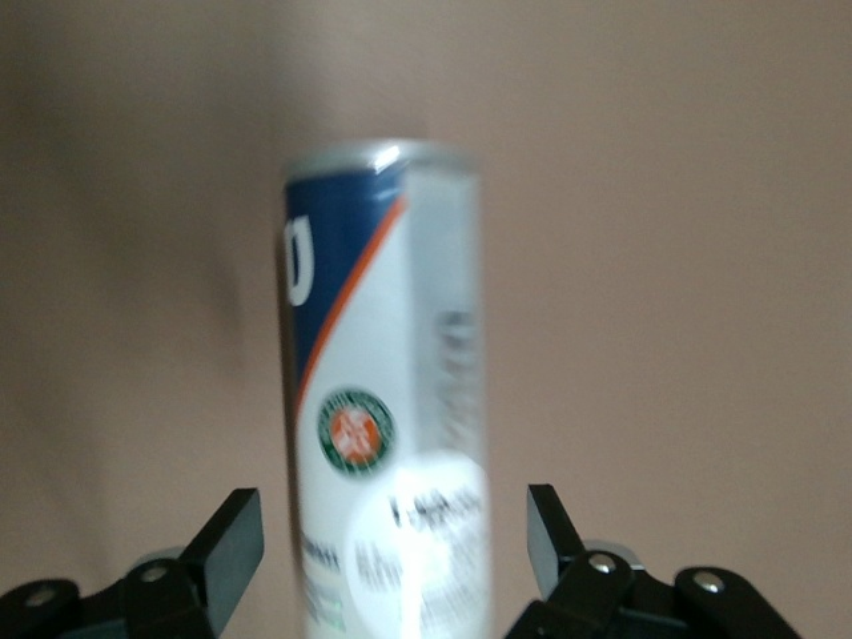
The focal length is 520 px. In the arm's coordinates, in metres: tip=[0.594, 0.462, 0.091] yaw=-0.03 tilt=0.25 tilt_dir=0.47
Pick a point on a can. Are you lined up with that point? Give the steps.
Can: at (382, 212)
Spot straight below the gripper: (393, 504)
Error right in the image ≈ -0.003 m
Error up in the image ≈ 0.095 m
Image right, in the arm's axes = (cos(yaw), sin(yaw)) = (cos(-0.03), sin(-0.03)) = (1.000, -0.030)
Image up, in the arm's axes = (-sin(yaw), cos(yaw)) = (0.030, 1.000)
Move = error right * image right + error up * image up = -0.003 * (1.000, -0.030) + 0.095 * (0.030, 1.000) = (0.000, 0.095) m
Goal = tip + move = (0.594, 0.462) + (0.000, 0.095) = (0.594, 0.557) m
Distance to move = sqrt(0.000^2 + 0.095^2) = 0.095 m
Lined up (within 0.02 m)? 0.095 >= 0.02, so no
